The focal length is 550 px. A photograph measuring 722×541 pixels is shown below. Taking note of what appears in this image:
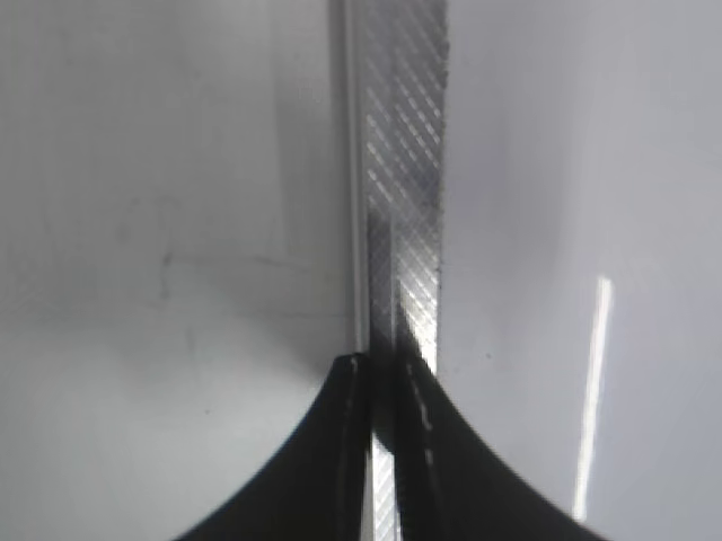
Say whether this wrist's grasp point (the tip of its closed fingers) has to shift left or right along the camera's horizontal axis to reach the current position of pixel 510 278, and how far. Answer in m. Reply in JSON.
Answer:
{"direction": "right", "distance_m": 0.030}

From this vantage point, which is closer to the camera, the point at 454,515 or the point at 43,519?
the point at 454,515

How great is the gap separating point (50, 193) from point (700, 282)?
0.467 ft

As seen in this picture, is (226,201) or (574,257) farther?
(574,257)

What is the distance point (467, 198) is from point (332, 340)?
40 millimetres

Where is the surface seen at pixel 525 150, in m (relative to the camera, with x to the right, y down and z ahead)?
(0.034, -0.021, 0.114)

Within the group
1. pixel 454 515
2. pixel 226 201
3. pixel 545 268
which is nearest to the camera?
pixel 454 515

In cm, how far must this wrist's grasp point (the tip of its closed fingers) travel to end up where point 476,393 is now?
2.5

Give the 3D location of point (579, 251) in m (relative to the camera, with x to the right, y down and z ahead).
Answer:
(0.049, 0.000, 0.125)

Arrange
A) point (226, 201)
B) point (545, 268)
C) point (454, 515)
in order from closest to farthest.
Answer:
point (454, 515), point (226, 201), point (545, 268)

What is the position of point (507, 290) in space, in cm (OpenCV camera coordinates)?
(3.1, 0.8, 12.0)

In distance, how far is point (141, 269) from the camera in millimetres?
102

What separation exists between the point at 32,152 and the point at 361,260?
0.195 feet

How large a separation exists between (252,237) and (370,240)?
2.2cm

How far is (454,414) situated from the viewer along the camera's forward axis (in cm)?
9.3

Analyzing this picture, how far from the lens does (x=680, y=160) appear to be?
12.4 cm

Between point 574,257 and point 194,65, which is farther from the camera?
point 574,257

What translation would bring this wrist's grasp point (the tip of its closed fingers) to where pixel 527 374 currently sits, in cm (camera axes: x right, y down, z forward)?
(3.7, -0.3, 1.1)

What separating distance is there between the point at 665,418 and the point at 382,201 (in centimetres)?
10.4

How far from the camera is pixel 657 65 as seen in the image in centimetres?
11.5

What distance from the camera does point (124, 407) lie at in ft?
0.358

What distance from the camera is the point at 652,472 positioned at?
0.153 meters

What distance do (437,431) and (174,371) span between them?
2.10 inches

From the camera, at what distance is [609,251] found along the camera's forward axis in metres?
0.127

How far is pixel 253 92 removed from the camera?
104mm

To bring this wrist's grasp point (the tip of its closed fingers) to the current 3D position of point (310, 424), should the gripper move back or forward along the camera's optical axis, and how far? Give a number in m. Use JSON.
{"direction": "back", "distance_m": 0.030}

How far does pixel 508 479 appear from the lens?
7.5cm
